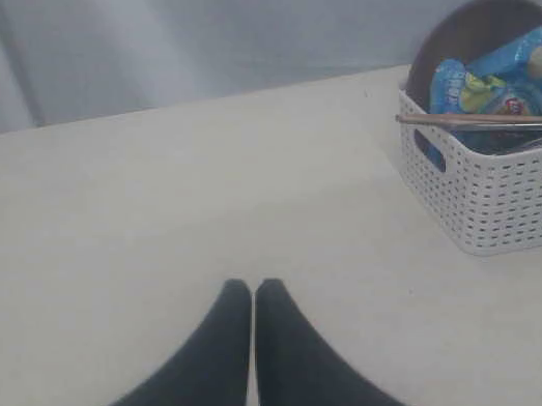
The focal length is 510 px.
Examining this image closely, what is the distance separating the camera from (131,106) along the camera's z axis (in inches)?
27.77

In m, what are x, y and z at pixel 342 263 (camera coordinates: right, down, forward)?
(0.052, 0.044, 0.377)

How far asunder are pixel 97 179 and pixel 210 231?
15.8 cm

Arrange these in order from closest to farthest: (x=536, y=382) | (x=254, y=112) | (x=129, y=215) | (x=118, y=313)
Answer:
(x=536, y=382) < (x=118, y=313) < (x=129, y=215) < (x=254, y=112)

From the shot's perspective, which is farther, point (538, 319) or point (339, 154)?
point (339, 154)

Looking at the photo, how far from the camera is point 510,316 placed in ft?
1.068

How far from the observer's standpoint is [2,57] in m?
0.634

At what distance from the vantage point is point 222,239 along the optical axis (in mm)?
412

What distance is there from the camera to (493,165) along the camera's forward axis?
0.328 metres

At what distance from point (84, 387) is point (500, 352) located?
0.248 meters

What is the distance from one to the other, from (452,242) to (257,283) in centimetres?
14.7

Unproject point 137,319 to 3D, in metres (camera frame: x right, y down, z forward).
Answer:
(-0.092, 0.080, 0.353)

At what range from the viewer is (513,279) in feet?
1.141

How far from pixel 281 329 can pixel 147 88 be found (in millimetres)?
652

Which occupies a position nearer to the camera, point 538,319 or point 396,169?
point 538,319

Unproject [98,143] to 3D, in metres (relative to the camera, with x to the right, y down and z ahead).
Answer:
(-0.194, -0.067, 0.569)

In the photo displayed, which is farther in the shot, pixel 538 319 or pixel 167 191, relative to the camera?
pixel 167 191

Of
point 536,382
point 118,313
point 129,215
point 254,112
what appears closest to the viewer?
point 536,382

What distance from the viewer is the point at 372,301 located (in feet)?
1.134

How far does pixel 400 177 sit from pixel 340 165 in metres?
0.058

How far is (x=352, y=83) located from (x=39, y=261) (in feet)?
1.342

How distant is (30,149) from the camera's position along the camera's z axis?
22.62 inches

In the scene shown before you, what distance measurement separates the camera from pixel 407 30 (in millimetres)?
724
